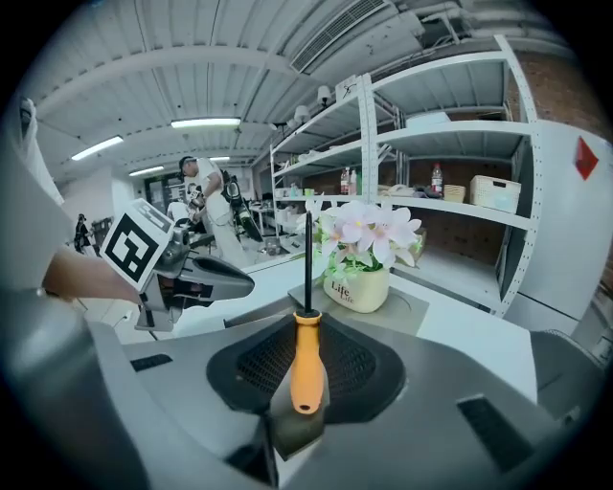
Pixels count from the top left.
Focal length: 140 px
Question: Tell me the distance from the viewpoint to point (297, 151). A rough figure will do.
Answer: Around 2.28 m.

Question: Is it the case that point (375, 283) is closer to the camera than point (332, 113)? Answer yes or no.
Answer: Yes.

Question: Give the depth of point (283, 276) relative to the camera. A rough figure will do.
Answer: Around 0.46 m.

